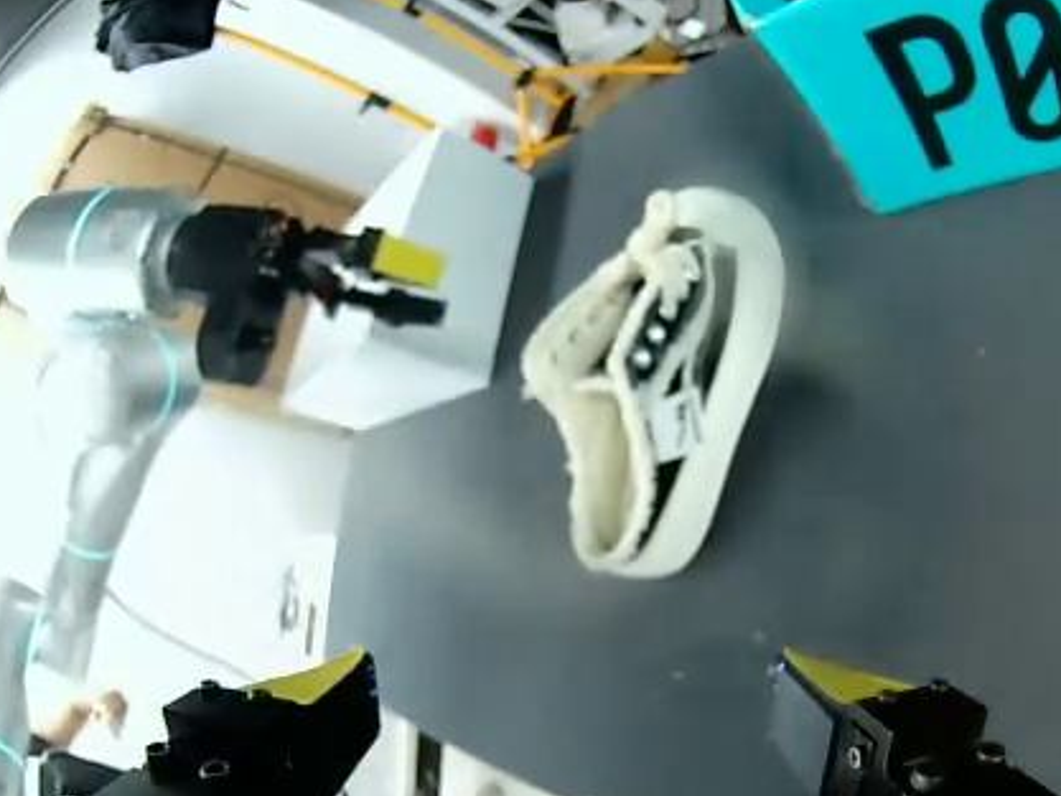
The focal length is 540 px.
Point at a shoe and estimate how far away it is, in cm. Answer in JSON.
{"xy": [647, 364], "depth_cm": 26.7}
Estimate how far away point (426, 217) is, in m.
0.500
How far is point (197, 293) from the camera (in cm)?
26.2
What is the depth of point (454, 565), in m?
0.517
